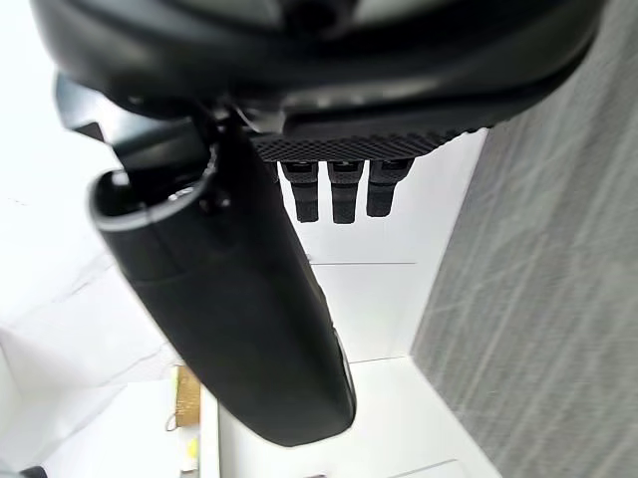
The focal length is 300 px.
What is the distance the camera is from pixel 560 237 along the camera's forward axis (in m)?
0.667

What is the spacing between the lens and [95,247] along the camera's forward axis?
0.813 m

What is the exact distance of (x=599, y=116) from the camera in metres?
0.595

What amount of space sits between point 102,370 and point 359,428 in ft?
2.733

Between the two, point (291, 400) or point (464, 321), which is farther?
point (464, 321)

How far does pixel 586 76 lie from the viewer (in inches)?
24.24

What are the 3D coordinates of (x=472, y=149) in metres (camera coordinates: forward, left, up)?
(0.874, -0.433, 0.277)

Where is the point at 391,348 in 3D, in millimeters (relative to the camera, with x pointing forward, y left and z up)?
(1140, -257, -393)

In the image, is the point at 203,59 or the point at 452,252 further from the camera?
the point at 452,252

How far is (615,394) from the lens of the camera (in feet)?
1.848

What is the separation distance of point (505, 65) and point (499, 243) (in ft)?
2.894

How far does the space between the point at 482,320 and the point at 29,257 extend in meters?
1.235

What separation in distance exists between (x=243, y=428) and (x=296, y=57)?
3.084 ft

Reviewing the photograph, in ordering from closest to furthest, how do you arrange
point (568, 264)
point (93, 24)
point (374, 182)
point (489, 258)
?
point (93, 24)
point (374, 182)
point (568, 264)
point (489, 258)

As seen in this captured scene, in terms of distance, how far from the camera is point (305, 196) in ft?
0.480

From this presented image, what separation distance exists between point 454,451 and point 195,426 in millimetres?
738

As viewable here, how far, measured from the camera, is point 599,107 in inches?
23.43

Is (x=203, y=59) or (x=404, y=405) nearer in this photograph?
(x=203, y=59)

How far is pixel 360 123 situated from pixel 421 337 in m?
1.158

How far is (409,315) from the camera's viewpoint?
1.094m

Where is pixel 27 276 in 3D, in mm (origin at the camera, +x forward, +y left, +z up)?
(790, 786, -83)

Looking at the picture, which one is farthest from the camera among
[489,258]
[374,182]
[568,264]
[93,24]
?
[489,258]

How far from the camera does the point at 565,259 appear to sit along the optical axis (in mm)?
657
